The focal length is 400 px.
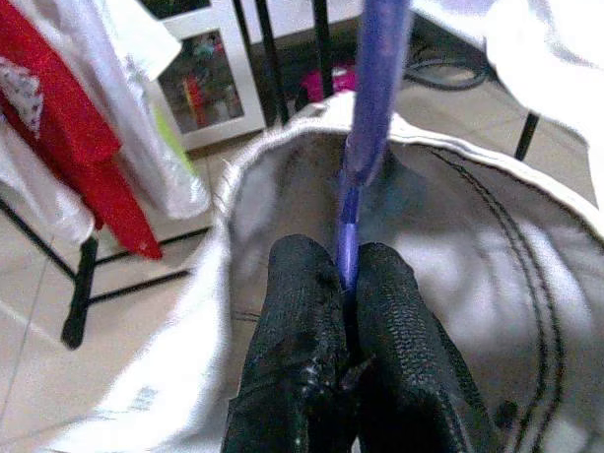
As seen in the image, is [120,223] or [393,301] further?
[120,223]

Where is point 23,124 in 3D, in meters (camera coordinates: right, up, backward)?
(-0.530, 0.194, -0.760)

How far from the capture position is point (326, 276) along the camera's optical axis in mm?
73

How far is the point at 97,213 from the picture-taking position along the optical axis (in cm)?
90.5

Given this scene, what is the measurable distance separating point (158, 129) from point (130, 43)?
0.561 feet

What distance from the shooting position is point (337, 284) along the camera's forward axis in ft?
0.242

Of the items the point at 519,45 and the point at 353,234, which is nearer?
the point at 353,234

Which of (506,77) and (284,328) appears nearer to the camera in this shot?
(284,328)

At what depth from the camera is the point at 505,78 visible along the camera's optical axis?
0.650 ft

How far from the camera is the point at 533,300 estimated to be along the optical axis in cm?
9.9

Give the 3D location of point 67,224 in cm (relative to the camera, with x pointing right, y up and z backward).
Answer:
(-49.9, 0.5, -85.2)

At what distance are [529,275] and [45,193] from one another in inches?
35.87

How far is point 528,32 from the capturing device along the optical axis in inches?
7.91

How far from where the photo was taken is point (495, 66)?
20.8 cm

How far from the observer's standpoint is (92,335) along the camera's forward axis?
0.982 m

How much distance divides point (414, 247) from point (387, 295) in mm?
52

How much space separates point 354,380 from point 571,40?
0.669 ft
